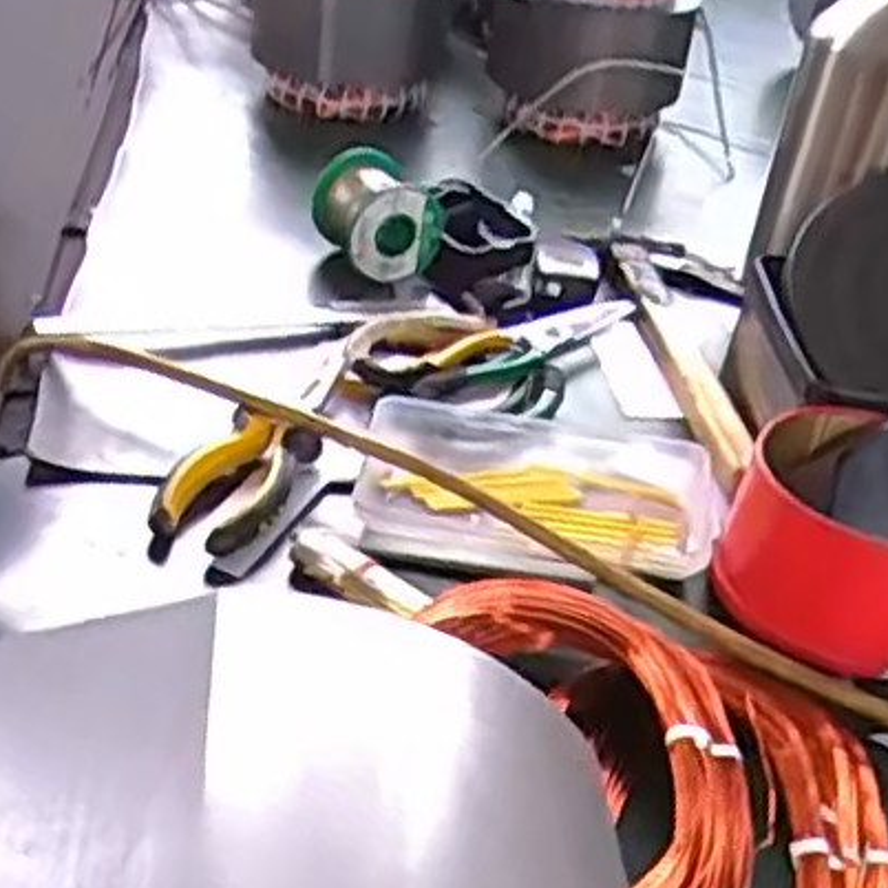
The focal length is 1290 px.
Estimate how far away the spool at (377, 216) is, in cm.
77.5
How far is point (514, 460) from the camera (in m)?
0.579
